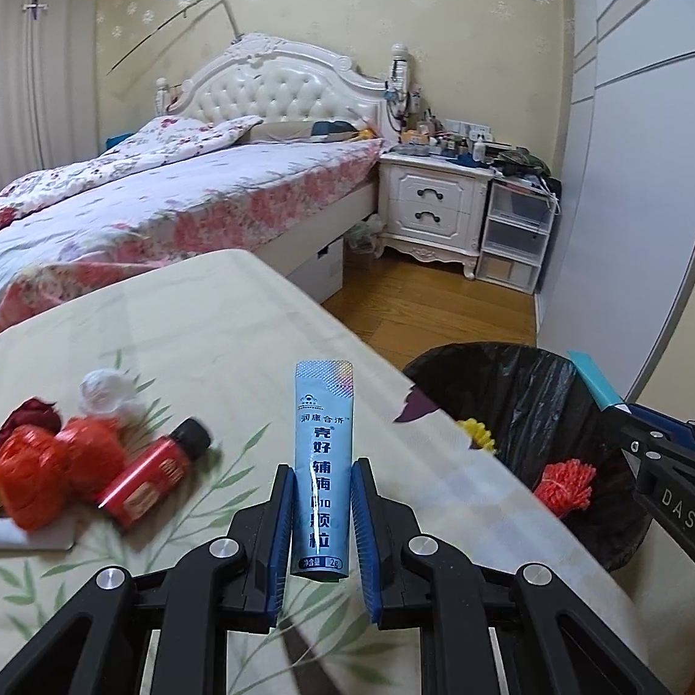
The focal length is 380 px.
[request] Which is further off, the blue wrapper located at <325, 384> or the white nightstand located at <431, 199>?
[reply] white nightstand
[request] the blue wrapper located at <325, 384> how wide
I need it in centimetres. Just the number.
[reply] 1.7
